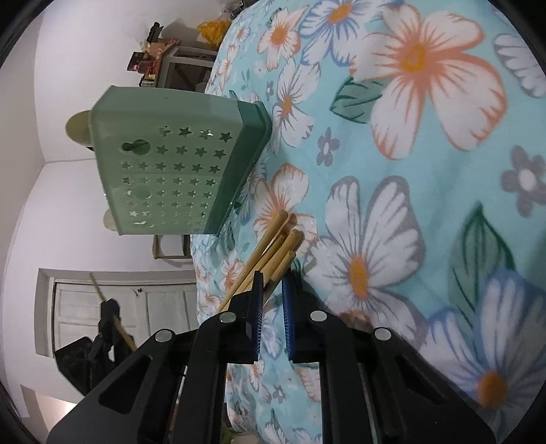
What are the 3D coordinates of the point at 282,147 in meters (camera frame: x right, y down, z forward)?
(0.007, -0.050, 0.128)

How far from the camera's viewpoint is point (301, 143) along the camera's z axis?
0.361ft

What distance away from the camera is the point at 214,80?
0.886ft

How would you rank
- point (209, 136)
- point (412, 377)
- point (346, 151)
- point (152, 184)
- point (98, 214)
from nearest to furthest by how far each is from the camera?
point (412, 377) → point (346, 151) → point (209, 136) → point (152, 184) → point (98, 214)

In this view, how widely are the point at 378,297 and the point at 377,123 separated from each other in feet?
0.219

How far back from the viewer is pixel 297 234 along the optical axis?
0.115 m

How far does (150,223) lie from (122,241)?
1995 millimetres

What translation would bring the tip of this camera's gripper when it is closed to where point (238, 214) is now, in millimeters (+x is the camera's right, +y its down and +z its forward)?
(-32, -47, 71)

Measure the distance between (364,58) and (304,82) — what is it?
44 millimetres

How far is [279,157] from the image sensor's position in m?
0.131

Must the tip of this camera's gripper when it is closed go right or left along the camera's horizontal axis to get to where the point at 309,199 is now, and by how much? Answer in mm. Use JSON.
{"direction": "right", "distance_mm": 19}

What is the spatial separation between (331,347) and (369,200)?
0.056 meters

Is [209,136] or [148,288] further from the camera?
[148,288]

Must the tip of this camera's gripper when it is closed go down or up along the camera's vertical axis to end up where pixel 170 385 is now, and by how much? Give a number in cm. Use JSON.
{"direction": "down", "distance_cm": 2.1}

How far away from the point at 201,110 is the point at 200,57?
1.960 m

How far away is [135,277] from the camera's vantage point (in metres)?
1.671

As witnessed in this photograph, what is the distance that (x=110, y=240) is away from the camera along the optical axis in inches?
65.09

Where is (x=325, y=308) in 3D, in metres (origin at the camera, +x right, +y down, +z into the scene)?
(0.027, 0.041, 0.097)

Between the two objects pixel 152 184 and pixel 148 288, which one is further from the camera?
pixel 148 288

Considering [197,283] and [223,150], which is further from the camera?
[197,283]

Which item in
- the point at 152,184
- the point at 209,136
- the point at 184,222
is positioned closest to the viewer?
the point at 209,136

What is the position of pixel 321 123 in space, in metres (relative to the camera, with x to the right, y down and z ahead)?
(0.025, -0.051, 0.094)

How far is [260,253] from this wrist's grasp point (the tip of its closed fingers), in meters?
0.022

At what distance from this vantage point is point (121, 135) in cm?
11.6

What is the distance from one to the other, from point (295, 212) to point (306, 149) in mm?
36

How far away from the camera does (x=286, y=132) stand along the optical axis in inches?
4.79

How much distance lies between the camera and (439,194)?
0.049m
